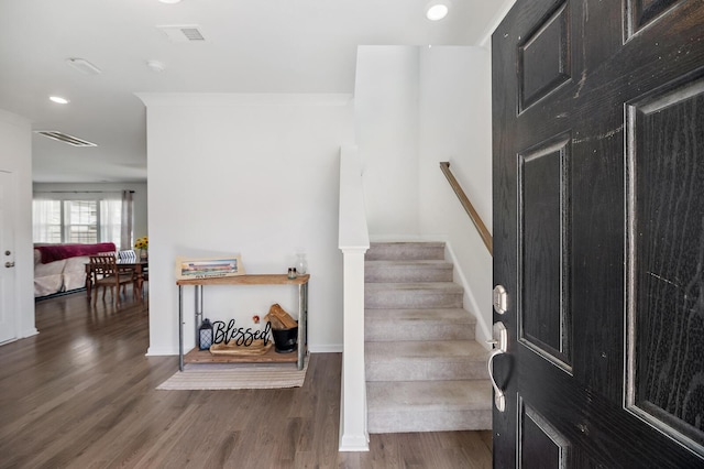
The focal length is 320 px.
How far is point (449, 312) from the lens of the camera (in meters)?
2.59

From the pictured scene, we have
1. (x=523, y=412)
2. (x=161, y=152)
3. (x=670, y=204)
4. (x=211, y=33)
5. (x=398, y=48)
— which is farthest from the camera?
(x=398, y=48)

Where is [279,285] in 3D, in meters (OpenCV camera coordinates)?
(-0.71, 0.50, 3.17)

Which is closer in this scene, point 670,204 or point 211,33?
point 670,204

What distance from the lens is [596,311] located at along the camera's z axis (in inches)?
22.6

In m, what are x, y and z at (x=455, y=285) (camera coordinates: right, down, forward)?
(0.90, 0.44, 2.80)

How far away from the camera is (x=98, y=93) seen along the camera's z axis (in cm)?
301

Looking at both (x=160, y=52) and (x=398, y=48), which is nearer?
(x=160, y=52)

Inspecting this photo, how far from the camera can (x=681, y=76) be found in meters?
0.44

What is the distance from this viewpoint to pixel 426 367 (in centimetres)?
215

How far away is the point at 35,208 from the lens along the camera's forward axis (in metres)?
8.34

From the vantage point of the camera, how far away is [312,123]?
317 centimetres

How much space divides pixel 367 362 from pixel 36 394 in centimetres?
246

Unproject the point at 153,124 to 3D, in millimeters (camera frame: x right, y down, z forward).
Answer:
(-1903, -1049, 3096)

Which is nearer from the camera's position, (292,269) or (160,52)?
(160,52)

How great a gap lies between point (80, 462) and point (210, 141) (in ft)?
8.39

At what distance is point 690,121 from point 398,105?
418cm

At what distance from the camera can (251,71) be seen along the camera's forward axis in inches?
103

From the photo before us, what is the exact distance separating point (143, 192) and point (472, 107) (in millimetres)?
8871

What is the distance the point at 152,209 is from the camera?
3.11 meters

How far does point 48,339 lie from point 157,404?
2.42 metres

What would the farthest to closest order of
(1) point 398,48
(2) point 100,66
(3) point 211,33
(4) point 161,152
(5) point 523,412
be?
(1) point 398,48, (4) point 161,152, (2) point 100,66, (3) point 211,33, (5) point 523,412

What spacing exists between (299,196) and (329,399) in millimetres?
1821
